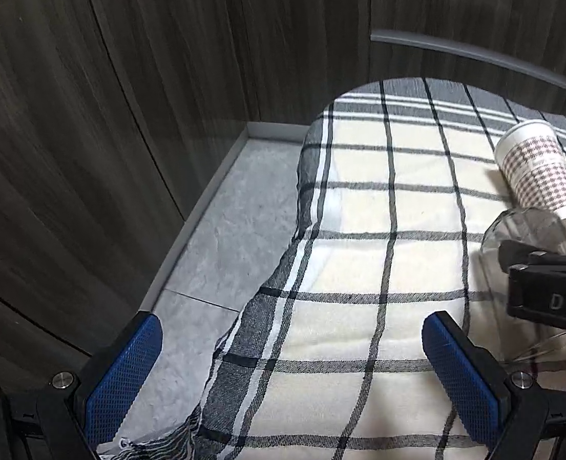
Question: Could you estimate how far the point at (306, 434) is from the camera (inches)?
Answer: About 6.0 inches.

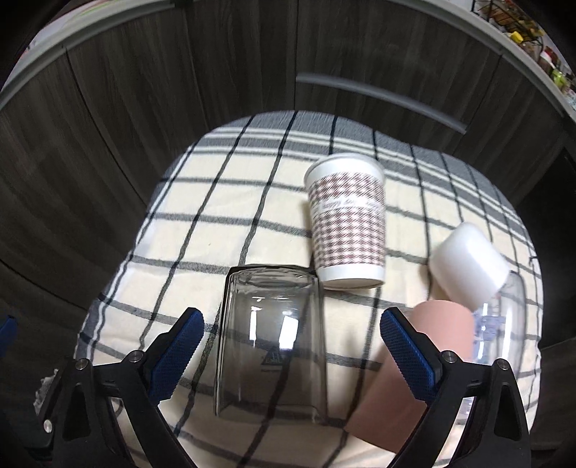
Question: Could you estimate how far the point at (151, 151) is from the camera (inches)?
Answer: About 22.4 inches.

